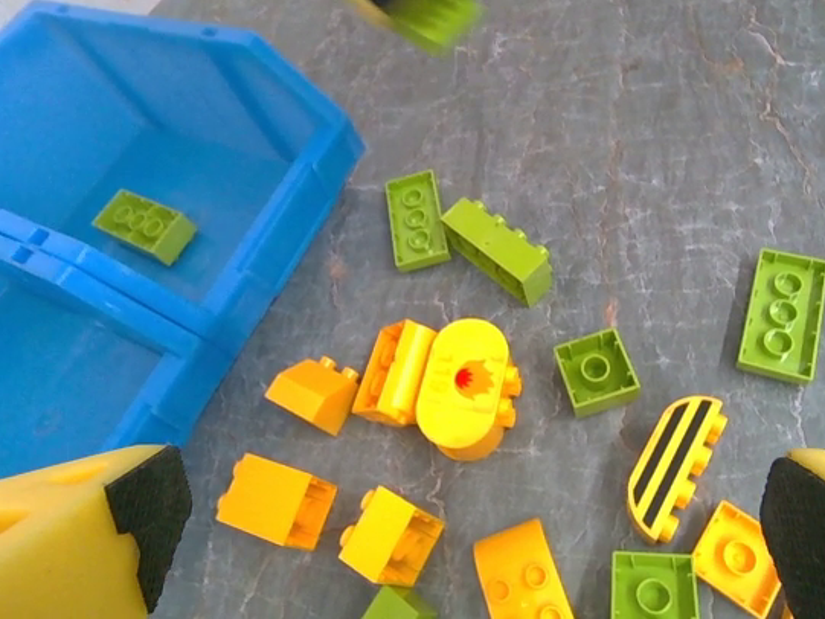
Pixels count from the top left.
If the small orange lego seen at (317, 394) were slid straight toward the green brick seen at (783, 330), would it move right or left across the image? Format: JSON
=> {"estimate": "right"}
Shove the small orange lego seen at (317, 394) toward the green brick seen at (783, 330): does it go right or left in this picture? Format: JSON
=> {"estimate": "right"}
